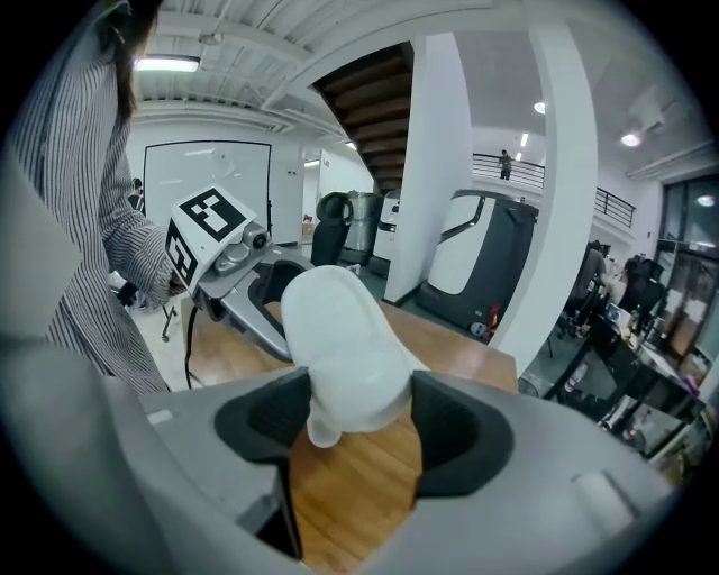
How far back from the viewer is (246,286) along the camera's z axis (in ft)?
0.474

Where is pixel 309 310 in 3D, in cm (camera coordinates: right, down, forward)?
(-4.2, 2.1, 13.3)

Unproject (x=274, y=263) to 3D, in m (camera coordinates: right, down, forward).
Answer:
(-0.102, -0.026, 0.187)

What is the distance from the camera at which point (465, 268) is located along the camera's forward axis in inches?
44.83

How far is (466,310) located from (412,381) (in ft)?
4.395

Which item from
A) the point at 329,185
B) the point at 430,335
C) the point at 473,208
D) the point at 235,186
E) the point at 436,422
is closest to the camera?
the point at 436,422

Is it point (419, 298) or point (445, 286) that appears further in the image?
point (419, 298)

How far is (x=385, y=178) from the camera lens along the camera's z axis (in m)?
2.706

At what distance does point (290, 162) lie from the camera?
8.756 feet

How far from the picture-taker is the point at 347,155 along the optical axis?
3259mm

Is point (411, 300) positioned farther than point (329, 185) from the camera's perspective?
No

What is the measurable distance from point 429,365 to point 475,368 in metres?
0.128

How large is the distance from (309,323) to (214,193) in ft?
0.576

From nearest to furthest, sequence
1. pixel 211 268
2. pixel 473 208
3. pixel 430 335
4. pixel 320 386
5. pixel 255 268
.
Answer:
pixel 320 386
pixel 211 268
pixel 255 268
pixel 430 335
pixel 473 208

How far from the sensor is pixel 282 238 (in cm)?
313.7

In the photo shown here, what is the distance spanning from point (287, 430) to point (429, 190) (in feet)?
5.092

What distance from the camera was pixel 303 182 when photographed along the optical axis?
9.936 ft

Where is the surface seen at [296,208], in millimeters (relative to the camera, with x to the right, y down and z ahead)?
(-1305, -1545, 3114)

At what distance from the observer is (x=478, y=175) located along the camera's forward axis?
453.5cm

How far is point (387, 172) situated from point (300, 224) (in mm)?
1979

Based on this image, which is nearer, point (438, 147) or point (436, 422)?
point (436, 422)

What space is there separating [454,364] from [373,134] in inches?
109.45

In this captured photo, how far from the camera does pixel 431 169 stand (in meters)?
1.133
